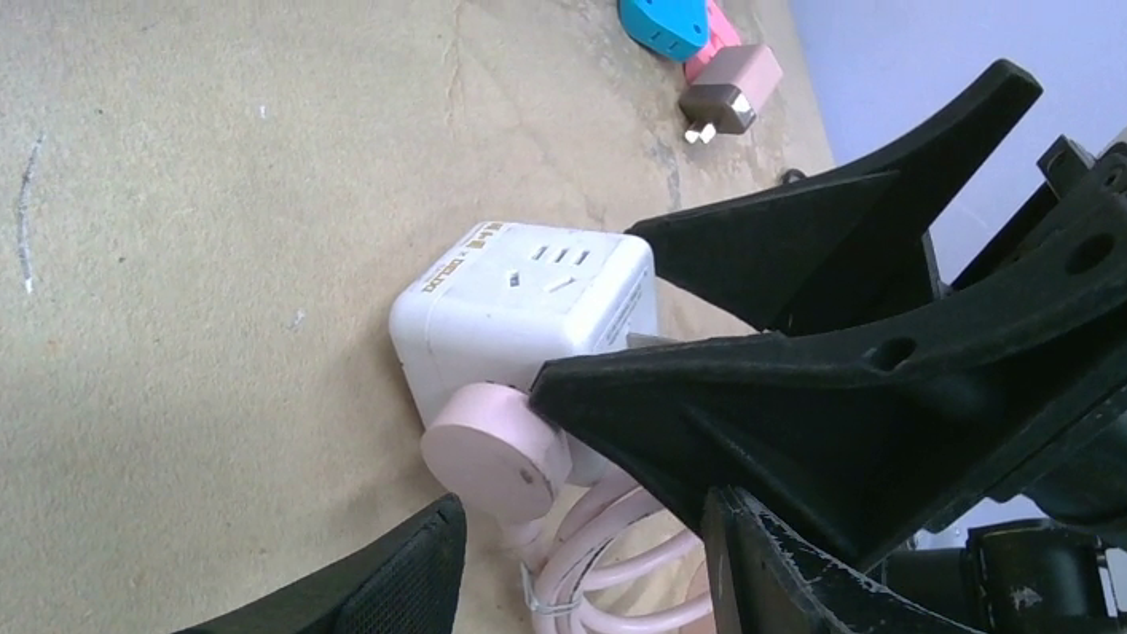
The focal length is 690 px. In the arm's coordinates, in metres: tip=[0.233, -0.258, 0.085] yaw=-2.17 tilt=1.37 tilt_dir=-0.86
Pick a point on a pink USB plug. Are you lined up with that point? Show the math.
Pink USB plug: at (689, 72)
Where the gripper would land if lowered vertically: (385, 539)
Offset right in the picture ≈ 0.150 m
Offset up in the picture ≈ 0.301 m
Picture right, in the arm's axes = (cos(yaw), sin(yaw)) = (cos(-2.17), sin(-2.17)) = (-0.564, -0.826)
Picture up, in the arm's axes = (-sin(yaw), cos(yaw)) = (0.826, -0.564)
Move = offset right × picture right + offset up × picture up = 0.150 × (-0.564, -0.826) + 0.301 × (0.826, -0.564) = (0.164, -0.294) m
Target = tip + move = (0.233, -0.258) + (0.164, -0.294) = (0.397, -0.552) m
Distance to move = √(0.164² + (-0.294)²) = 0.337 m
Lined up (within 0.02 m)? 0.337 ≥ 0.02, so no
